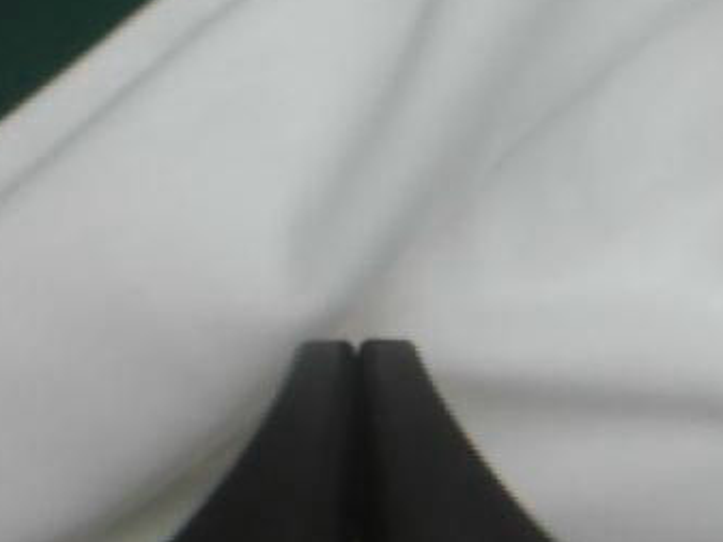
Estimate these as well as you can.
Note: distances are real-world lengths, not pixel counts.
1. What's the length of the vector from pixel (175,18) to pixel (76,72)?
1.9 cm
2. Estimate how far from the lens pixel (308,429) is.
9.7 cm
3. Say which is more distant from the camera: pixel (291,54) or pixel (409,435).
pixel (291,54)
